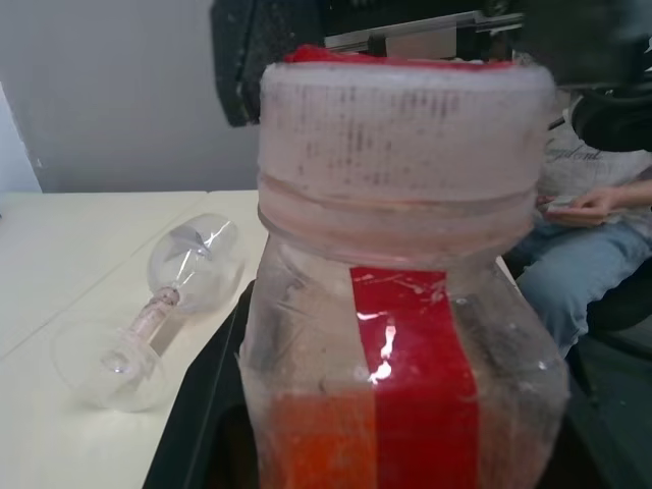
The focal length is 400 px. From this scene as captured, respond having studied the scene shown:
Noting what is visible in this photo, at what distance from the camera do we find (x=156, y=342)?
29.8 centimetres

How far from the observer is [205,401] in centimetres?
6.1

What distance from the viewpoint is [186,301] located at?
32.6cm

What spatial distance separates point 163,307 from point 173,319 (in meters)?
0.02

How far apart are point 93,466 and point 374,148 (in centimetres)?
24.2

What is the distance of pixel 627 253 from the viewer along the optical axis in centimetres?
87.2

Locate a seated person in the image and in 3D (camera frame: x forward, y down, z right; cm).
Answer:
(586, 225), at (88.6, -4.5, 57.6)

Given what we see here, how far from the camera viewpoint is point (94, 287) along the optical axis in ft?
1.26

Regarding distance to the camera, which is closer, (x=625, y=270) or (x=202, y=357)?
(x=202, y=357)

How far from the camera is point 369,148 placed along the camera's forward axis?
0.206 ft

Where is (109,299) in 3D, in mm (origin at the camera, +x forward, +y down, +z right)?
(361, 48, -196)

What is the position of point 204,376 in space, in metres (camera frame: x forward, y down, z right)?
(0.065, 0.021, -0.020)

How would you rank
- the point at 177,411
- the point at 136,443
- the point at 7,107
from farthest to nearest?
the point at 7,107 → the point at 136,443 → the point at 177,411

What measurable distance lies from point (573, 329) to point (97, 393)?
2.919 feet

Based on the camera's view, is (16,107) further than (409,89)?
Yes

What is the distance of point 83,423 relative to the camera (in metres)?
0.24

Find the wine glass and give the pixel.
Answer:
[195, 267]

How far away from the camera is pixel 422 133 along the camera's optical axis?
6.2 cm

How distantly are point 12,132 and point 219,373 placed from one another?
2.944 ft
